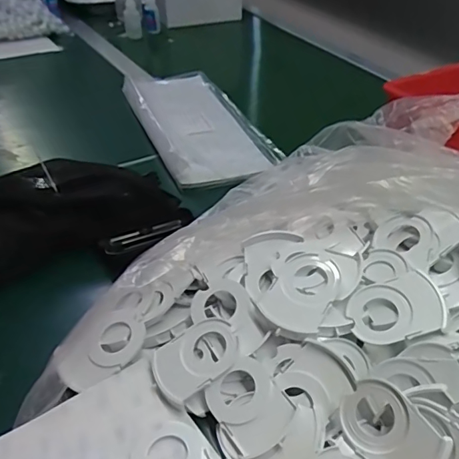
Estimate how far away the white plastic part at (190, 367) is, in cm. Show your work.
Edges: (158, 386), (232, 329)
Real size: about 8.0 cm
Size in the image = sqrt((232 - 158)^2 + (386 - 329)^2) = 93 px
Focal length: about 490 px
Depth = focal length * real size / size in the image = 490 * 8.0 / 93 = 42.2 cm
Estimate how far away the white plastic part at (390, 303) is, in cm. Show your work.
Edges: (351, 330), (444, 300)
Real size: about 8.0 cm
Size in the image = sqrt((444 - 351)^2 + (330 - 300)^2) = 98 px
Depth = focal length * real size / size in the image = 490 * 8.0 / 98 = 40.0 cm
